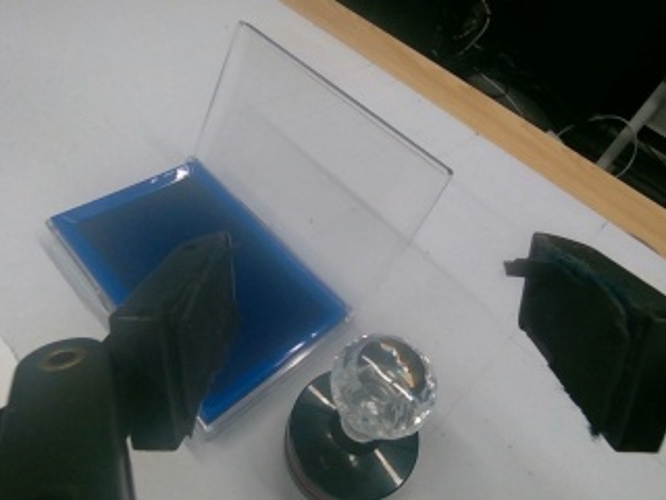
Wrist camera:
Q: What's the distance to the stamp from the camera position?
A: 5.5 in.
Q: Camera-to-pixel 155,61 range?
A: 14.0 in.
